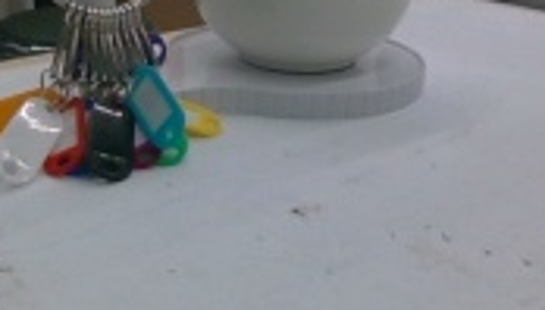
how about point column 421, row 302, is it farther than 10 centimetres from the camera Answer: Yep
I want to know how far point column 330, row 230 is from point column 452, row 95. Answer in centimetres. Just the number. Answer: 20.1
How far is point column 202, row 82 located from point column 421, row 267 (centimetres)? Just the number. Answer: 18.2
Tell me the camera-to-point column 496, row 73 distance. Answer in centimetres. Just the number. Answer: 48.6
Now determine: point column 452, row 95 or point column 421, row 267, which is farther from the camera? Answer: point column 452, row 95
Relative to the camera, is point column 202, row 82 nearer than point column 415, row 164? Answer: Nope
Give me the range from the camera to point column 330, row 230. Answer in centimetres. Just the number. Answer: 26.8
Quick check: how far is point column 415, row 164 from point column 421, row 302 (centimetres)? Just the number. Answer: 11.5
